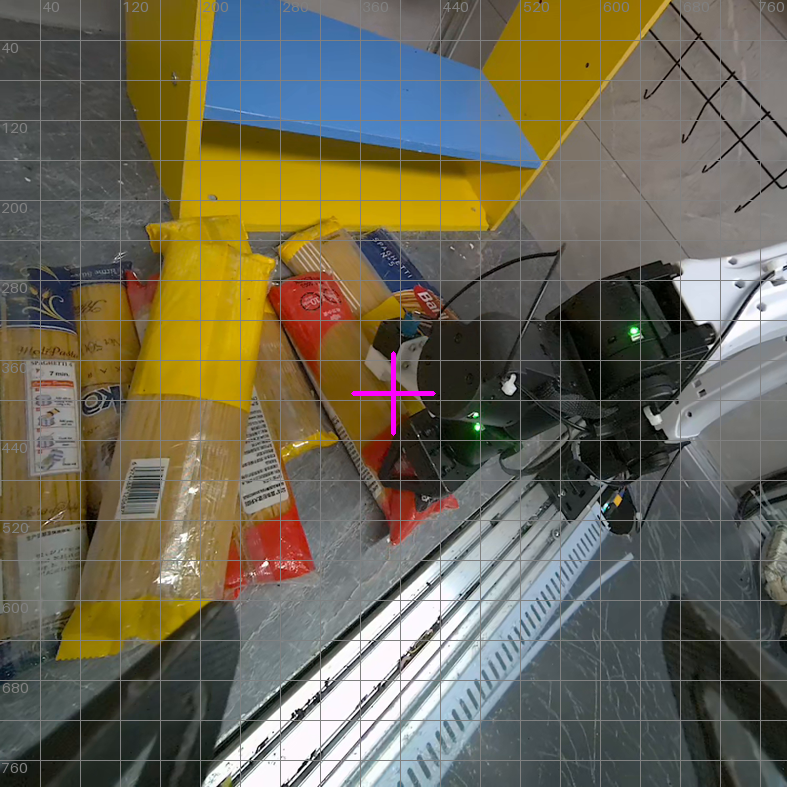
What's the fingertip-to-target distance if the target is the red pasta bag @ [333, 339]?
~0.381 meters
